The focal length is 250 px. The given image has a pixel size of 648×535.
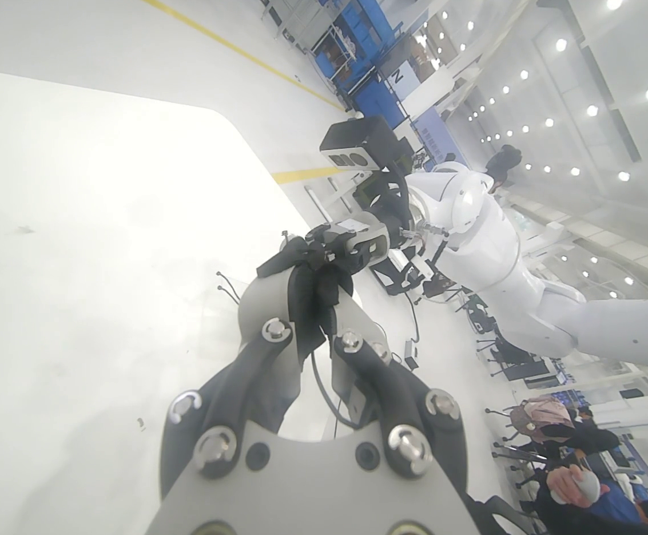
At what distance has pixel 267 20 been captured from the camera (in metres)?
4.157

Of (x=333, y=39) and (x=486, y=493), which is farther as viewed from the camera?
(x=333, y=39)

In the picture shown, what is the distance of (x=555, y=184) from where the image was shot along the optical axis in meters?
5.305

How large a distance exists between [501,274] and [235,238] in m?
0.412

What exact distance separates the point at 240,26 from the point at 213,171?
375.7cm

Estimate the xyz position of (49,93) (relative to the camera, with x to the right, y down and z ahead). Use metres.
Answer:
(-0.345, -0.217, 0.320)

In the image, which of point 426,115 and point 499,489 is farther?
point 426,115

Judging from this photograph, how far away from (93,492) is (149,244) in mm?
248

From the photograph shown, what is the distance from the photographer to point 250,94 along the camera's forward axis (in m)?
2.394

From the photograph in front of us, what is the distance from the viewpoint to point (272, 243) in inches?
20.40

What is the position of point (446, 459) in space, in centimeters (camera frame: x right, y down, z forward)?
(3.0, 4.7, 6.1)

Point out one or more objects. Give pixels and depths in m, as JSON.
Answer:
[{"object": "grey metal plate", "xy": [304, 489], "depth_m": 0.051}]

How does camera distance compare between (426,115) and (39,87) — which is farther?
(426,115)

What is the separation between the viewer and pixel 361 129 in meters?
0.216

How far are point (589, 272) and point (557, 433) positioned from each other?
11.567ft

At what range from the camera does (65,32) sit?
3.782ft

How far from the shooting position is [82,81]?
3.596 ft

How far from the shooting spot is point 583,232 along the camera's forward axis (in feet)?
15.465
